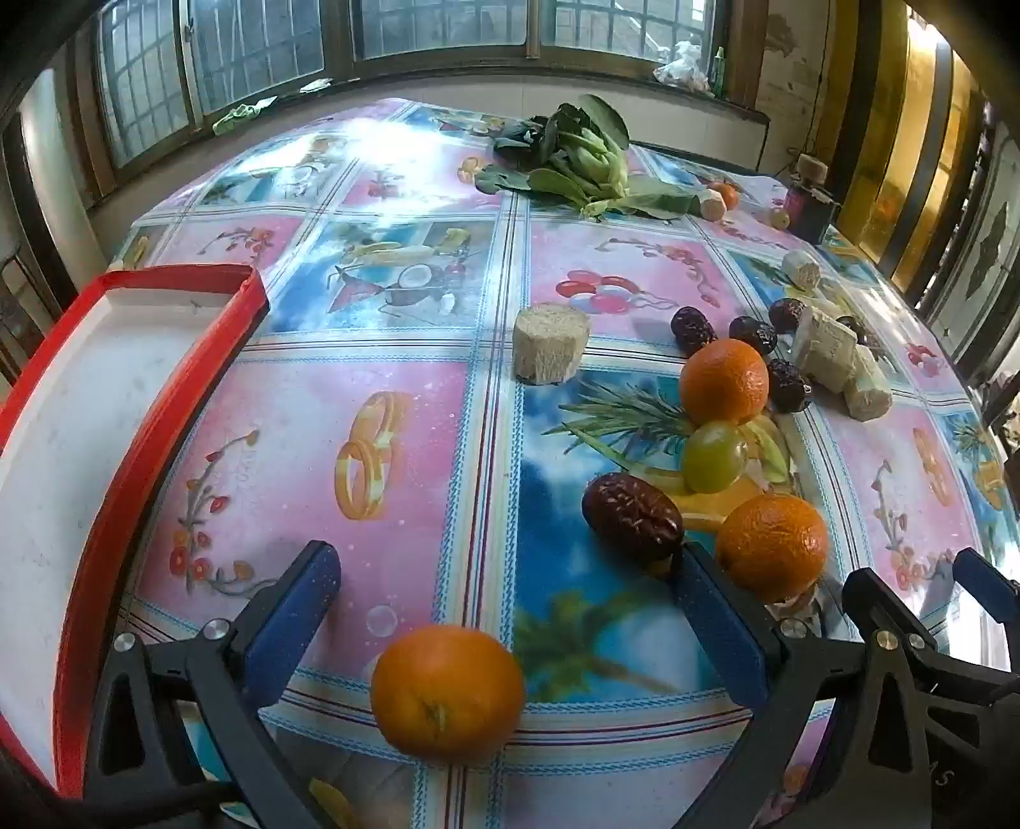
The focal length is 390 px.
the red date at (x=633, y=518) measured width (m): 0.020
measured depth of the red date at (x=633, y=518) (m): 0.097
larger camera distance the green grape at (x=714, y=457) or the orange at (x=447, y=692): green grape
